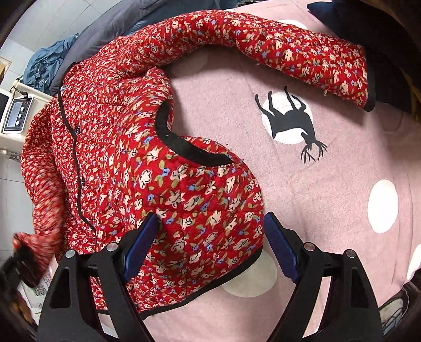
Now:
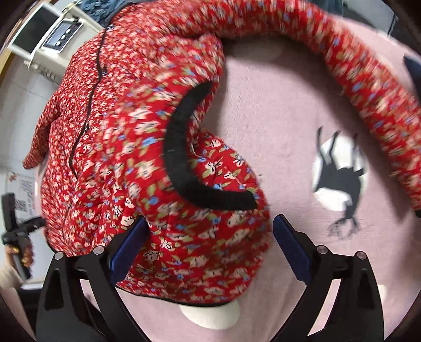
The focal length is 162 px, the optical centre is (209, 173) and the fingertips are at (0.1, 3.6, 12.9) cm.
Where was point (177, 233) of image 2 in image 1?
[191, 198]
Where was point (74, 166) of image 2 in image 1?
[84, 215]
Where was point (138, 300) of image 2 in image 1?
[188, 306]
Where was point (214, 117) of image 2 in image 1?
[180, 124]
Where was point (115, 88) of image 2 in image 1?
[94, 139]
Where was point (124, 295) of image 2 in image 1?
[173, 310]
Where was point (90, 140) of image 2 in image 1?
[90, 188]
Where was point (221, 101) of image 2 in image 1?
[180, 112]
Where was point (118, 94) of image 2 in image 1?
[99, 142]
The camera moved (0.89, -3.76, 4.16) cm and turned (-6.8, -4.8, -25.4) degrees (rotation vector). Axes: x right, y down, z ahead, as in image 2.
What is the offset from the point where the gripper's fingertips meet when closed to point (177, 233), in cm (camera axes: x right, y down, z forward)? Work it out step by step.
Match in image 1: (191, 198)
Lens distortion: small
With the camera's turn undone = (191, 198) rotated by (6.8, 4.8, 25.4) degrees = (200, 172)
Shift in y = 172 - 233 = -61 px
Pixels from centre = 172 - 173 = -1 px
Depth = (focal length * move down - pixels from centre * move ahead) / shift = (162 * (-3.76) - (-1) * 4.16) / (-61) = (-609.12 - (-4.16)) / (-61) = -604.96 / (-61) = 9.9 cm
Right of the camera: about -2.1 cm
Down from the camera: about 4.0 cm
From the fingertips = (right, down, depth) - fingertips = (-2.1, 4.0, 9.9) - (0.1, 3.6, 12.9) = (-2.2, 0.4, -3.0) cm
Between the fingers? maybe
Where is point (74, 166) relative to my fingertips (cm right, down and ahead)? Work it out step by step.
Match in image 1: (84, 215)
Lens distortion: too large to triangulate
Estimated depth: about 18.3 cm
Right of the camera: about -20.8 cm
Down from the camera: about -1.0 cm
From the fingertips = (right, down, depth) - fingertips = (-20.8, -1.0, 18.3) - (0.1, 3.6, 12.9) = (-20.9, -4.6, 5.4) cm
Between the fingers? no
